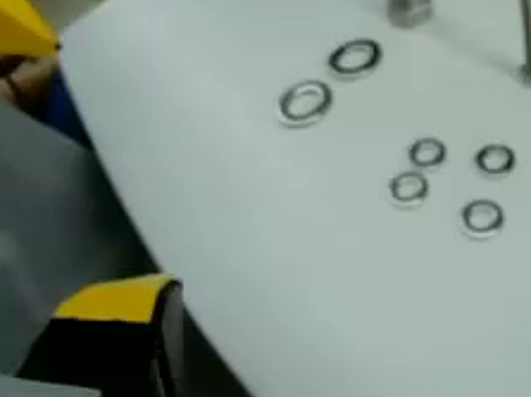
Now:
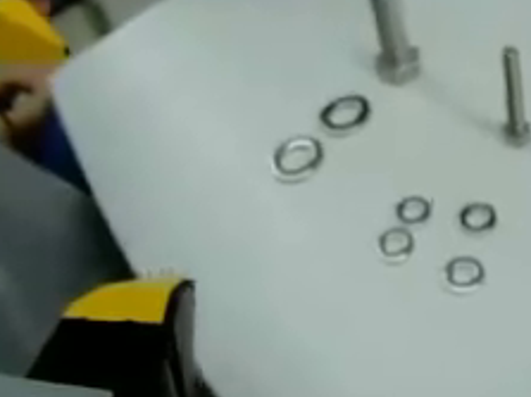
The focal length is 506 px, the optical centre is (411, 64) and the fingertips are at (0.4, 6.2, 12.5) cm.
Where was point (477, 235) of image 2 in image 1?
[494, 178]
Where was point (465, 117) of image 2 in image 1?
[480, 58]
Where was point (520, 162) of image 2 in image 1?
out of view
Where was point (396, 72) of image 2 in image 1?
[408, 15]
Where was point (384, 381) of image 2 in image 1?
[397, 335]
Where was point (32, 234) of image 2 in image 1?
[37, 196]
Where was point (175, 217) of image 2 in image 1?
[178, 173]
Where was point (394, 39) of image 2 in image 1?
out of view
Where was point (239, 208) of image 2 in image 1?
[244, 157]
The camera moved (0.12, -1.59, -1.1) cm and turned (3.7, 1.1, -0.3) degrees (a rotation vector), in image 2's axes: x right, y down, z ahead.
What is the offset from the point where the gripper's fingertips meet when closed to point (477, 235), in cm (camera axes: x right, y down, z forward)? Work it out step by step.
Match in image 1: (494, 178)
Lens distortion: too large to triangulate
Estimated depth ≈ 23.9 cm
Right of the camera ≈ 3.3 cm
Down from the camera ≈ 8.5 cm
From the fingertips = (right, down, depth) - fingertips = (3.3, 8.5, 23.9) - (0.4, 6.2, 12.5) = (2.9, 2.3, 11.4) cm
Is that point where the fingertips would close? no
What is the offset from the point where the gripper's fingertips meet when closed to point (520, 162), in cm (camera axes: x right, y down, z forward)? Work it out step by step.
Match in image 1: out of view, so can't triangulate
Estimated depth ≈ 27.1 cm
Right of the camera ≈ 6.0 cm
Down from the camera ≈ 5.4 cm
From the fingertips = (right, down, depth) - fingertips = (6.0, 5.4, 27.1) - (0.4, 6.2, 12.5) = (5.6, -0.8, 14.6) cm
Is that point where the fingertips would close? no
